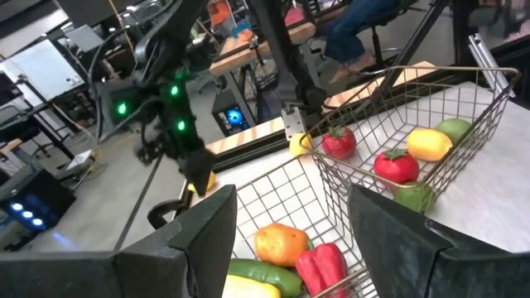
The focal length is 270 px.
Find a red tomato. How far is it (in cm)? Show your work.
Location: (339, 144)
Endpoints: (323, 143), (355, 143)
Apparent size = 355 - 323 = 32 px
Physical size ≈ 6.5 cm
Depth = focal length × physical size / apparent size = 270 × 6.5 / 32 = 54.8 cm
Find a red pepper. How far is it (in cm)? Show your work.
Location: (320, 263)
Endpoints: (302, 278), (343, 255)
Apparent size = √((343 - 302)² + (278 - 255)²) = 47 px
Physical size ≈ 6.5 cm
Depth = focal length × physical size / apparent size = 270 × 6.5 / 47 = 37.3 cm
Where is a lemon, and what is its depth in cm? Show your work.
Location: (429, 144)
Endpoints: (427, 160), (430, 129)
Apparent size = √((430 - 427)² + (160 - 129)²) = 31 px
Physical size ≈ 5.6 cm
Depth = focal length × physical size / apparent size = 270 × 5.6 / 31 = 48.8 cm
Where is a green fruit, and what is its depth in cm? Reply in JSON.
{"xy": [453, 127], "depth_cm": 47.7}
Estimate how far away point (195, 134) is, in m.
0.466
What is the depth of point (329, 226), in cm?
45.7
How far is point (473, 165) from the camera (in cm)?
43.9
